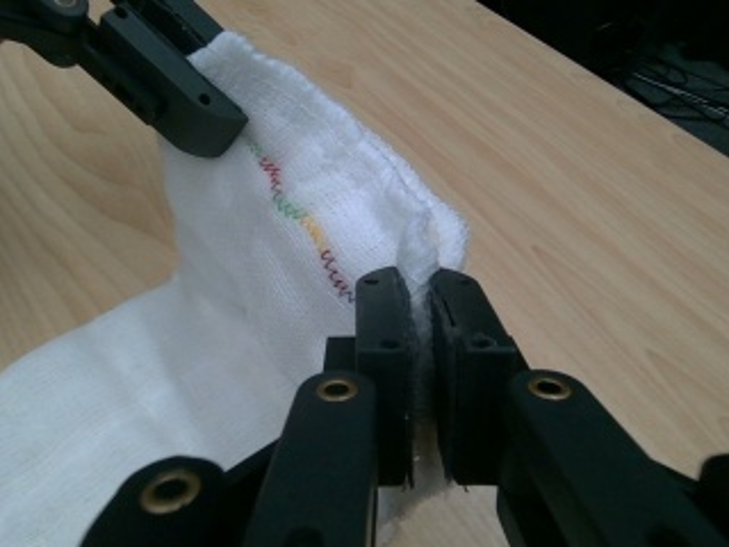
Query: Please report the distance between the lens and the surface at (x=37, y=183).
Result: 265 mm
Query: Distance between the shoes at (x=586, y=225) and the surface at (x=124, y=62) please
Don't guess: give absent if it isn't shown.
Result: absent
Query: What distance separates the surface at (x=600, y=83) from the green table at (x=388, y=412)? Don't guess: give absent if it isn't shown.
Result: absent
Query: Where in the image do you see the cloth, and how far from the camera (in mm)? Don't guess: give absent if it isn't shown.
Result: (x=267, y=249), 132 mm
